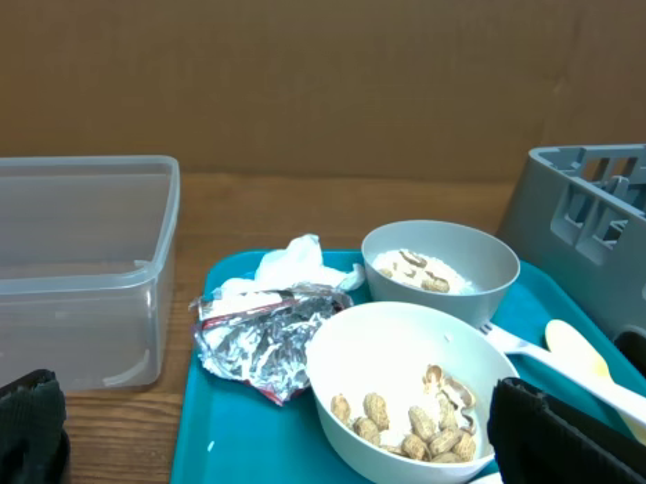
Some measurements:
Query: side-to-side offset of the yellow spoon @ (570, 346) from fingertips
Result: 213 millimetres right
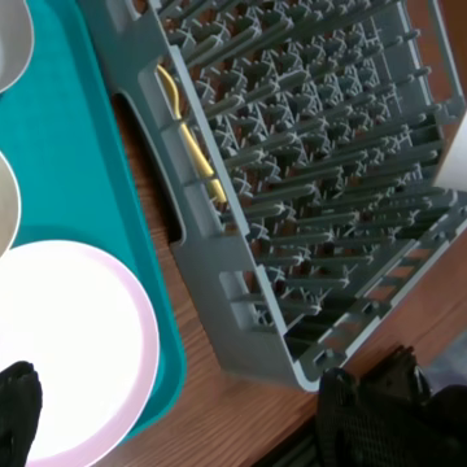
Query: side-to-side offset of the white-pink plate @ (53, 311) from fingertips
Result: 105 millimetres left
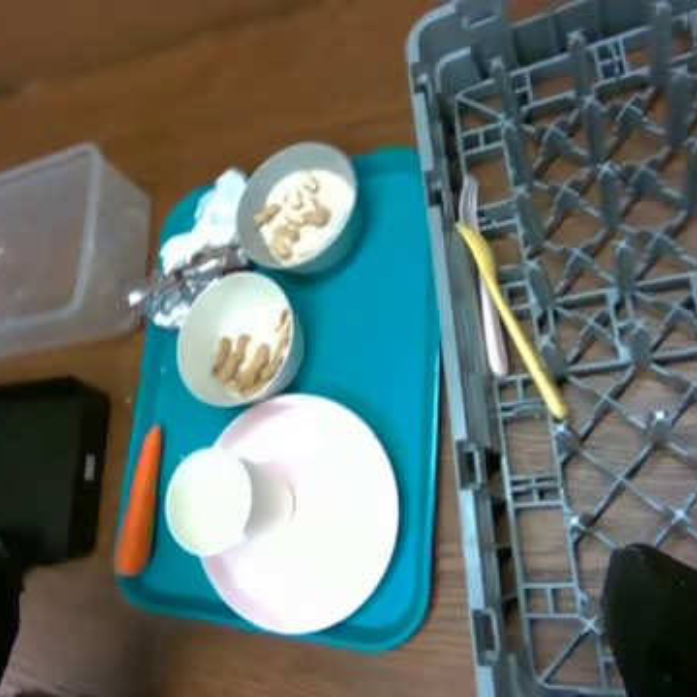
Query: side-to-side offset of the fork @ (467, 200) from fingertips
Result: 120 millimetres right
